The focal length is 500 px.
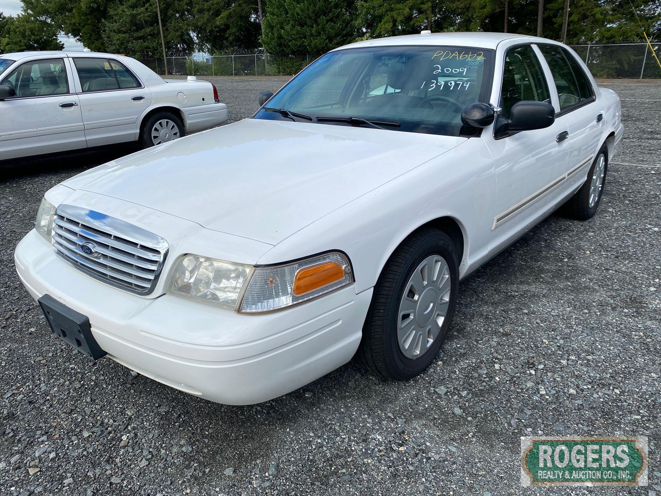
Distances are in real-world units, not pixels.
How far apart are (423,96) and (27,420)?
2.70 meters

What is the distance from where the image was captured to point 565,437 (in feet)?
7.14

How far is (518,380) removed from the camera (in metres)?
2.54

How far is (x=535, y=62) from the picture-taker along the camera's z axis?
3.51m

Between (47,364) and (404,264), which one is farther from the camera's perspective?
(47,364)

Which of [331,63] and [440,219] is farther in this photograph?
[331,63]

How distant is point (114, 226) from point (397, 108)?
177 centimetres

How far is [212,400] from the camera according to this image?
1.93 meters

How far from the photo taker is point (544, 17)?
28375 millimetres

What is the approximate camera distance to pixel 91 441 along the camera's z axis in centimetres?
217

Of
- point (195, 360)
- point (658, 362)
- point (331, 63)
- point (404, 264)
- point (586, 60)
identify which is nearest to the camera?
point (195, 360)

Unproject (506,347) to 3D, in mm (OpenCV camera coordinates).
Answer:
(1000, 567, 2820)

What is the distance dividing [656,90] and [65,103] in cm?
1885

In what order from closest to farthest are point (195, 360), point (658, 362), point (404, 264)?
point (195, 360)
point (404, 264)
point (658, 362)

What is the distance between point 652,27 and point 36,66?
95.0 feet

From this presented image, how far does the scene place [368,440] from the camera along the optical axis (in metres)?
2.17

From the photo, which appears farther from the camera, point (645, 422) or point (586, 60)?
point (586, 60)

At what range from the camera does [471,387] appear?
2498 mm

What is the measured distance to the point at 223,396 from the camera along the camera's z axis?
72.9 inches

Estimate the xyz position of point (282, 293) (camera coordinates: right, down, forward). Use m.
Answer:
(-0.18, 0.17, 1.81)

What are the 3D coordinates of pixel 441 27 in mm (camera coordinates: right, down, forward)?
(7277, -14391, 32406)

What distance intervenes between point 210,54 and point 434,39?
5125 cm

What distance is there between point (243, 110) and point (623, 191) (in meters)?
9.29
